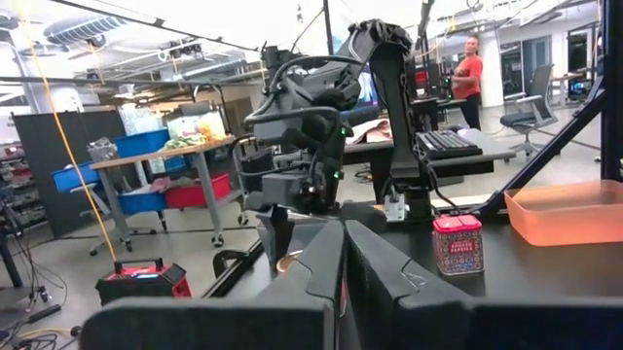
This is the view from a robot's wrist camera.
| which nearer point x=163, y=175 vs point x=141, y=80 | Point x=163, y=175 |
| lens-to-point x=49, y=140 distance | 3.9 m |
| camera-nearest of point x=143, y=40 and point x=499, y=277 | Point x=499, y=277 |
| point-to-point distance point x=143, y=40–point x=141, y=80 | 0.6 m |
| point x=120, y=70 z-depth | 5.0 m |
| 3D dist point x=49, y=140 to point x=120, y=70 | 1.7 m |
